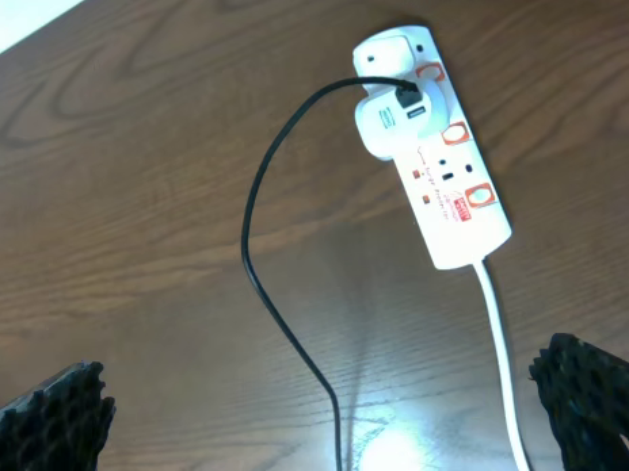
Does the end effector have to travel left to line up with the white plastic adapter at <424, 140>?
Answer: No
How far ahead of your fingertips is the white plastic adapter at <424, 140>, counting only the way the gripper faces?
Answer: 26.4cm
